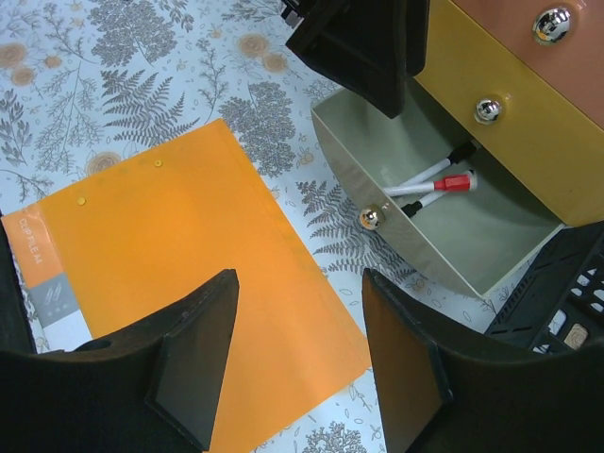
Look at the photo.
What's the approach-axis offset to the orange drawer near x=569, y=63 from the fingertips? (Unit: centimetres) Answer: 14.2 cm more.
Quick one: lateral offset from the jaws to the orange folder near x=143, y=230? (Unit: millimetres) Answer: Around 160 mm to the left.
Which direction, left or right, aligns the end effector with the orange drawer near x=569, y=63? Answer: Right, no doubt.
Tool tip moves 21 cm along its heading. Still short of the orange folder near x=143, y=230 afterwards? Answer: No.
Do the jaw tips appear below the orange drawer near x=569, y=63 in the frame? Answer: Yes.
